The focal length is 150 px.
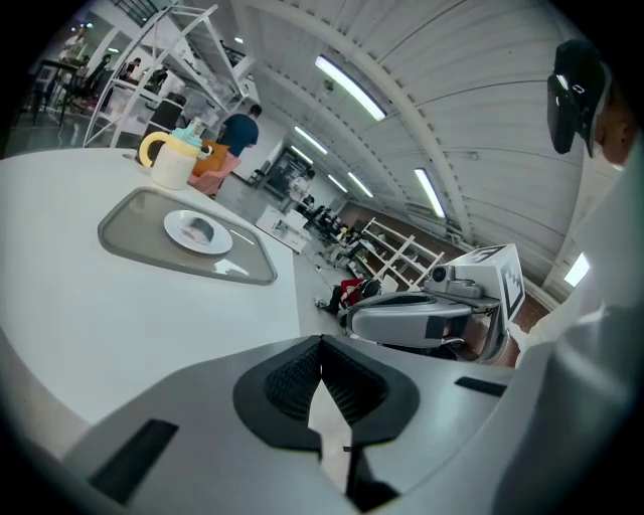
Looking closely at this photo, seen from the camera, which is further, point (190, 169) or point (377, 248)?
point (377, 248)

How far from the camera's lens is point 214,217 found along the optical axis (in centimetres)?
38.4

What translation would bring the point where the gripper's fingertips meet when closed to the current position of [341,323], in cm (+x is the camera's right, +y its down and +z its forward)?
(25.9, 80.3, 180.1)

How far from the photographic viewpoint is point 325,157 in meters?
4.523

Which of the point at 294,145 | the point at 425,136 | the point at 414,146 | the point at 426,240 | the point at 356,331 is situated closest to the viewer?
the point at 356,331

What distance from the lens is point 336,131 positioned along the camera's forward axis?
3.328 metres

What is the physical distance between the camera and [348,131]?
2.956m

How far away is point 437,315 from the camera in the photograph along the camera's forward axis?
3.73 inches

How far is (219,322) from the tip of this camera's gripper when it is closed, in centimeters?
17.4

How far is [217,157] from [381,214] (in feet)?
17.174

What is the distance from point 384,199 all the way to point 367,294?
14.043ft

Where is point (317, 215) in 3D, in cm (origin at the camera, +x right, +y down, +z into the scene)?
(-12.1, -134.8, 467.8)

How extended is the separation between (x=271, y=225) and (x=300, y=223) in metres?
0.564

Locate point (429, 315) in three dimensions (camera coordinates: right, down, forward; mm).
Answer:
(80, 42, 96)

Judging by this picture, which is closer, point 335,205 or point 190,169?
point 190,169

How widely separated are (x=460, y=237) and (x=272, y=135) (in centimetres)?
650.1

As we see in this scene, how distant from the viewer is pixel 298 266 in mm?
2600

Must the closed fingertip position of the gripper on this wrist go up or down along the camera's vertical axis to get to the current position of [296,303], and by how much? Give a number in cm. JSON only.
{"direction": "down", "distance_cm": 5.2}

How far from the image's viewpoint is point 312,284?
240.2 cm

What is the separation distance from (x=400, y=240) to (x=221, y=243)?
449.2 centimetres

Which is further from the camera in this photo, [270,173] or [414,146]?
[270,173]

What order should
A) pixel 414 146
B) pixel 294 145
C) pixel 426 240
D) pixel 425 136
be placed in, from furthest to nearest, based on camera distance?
pixel 294 145
pixel 426 240
pixel 414 146
pixel 425 136

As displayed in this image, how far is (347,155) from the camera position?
4.103 m

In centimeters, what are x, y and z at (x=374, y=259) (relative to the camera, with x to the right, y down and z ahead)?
(156.9, 1.2, 433.2)

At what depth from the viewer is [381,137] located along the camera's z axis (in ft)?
8.159

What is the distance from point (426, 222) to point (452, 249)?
1.007 meters

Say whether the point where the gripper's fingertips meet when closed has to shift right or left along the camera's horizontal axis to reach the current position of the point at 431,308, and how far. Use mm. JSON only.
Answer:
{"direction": "right", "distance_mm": 78}
